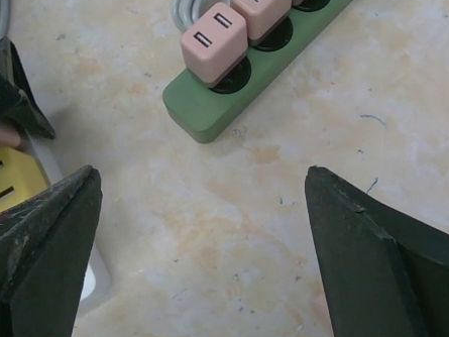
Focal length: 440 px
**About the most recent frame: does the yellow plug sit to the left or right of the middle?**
left

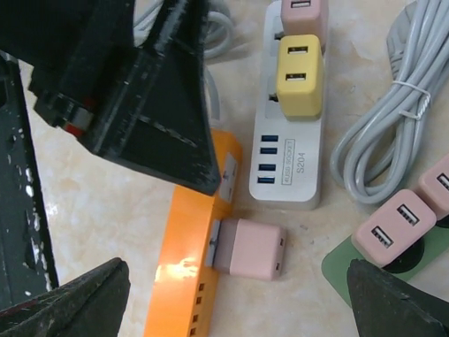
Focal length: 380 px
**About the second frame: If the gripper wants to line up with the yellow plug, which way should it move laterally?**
right

